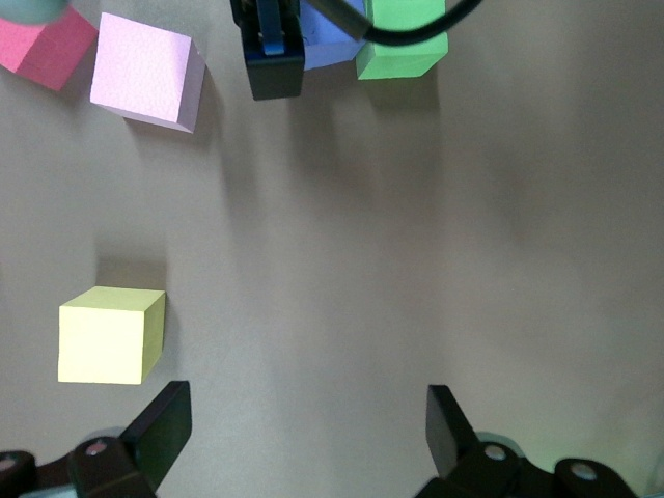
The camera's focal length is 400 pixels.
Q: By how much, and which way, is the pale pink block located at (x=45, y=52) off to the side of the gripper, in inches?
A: Left: 7.8 in.
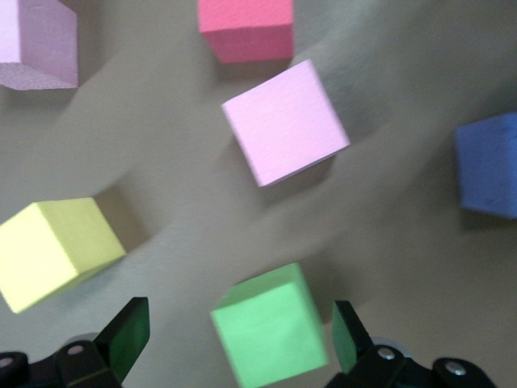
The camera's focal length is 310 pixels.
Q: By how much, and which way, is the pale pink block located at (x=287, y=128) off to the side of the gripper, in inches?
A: Right: 1.1 in.
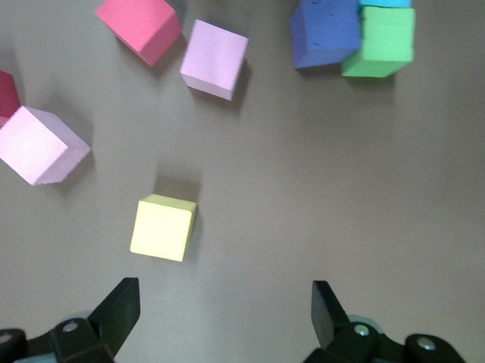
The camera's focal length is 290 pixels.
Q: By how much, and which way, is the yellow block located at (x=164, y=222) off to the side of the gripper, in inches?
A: Left: 3.2 in.
